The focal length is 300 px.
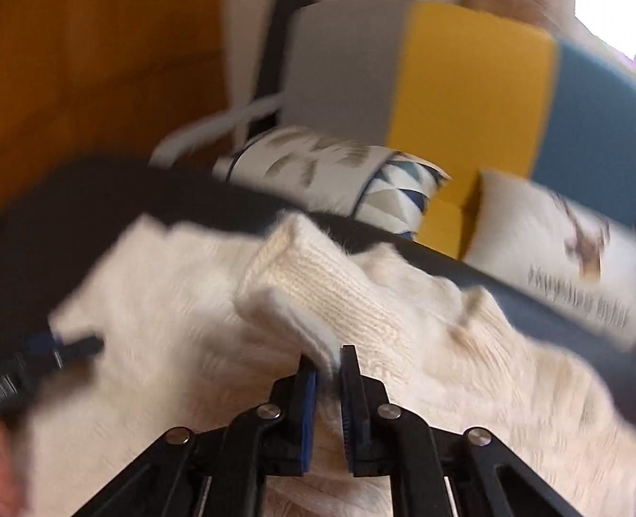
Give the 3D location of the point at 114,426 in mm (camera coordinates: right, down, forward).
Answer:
(-131, 104, 131)

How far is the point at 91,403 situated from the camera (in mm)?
137

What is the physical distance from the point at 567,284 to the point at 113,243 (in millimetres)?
709

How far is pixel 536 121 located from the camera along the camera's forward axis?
1.589 ft

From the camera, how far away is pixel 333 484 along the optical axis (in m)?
0.110

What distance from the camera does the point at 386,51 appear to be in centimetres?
59.8

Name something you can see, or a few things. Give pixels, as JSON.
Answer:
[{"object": "ribbed cuff", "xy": [315, 286]}]

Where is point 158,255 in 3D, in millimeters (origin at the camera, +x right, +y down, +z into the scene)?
(-131, -4, 217)

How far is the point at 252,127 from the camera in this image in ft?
3.020

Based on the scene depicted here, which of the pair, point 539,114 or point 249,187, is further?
point 539,114

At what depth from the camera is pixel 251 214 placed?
32.5cm

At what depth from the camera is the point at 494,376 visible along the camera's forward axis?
0.162 meters

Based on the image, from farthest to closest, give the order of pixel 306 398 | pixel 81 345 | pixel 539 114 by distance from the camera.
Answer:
pixel 539 114 > pixel 81 345 > pixel 306 398

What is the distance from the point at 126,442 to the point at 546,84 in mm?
871

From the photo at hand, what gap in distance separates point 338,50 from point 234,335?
79.0cm

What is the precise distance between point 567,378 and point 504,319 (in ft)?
0.244

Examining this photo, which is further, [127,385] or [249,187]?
[249,187]

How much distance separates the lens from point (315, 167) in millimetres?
579
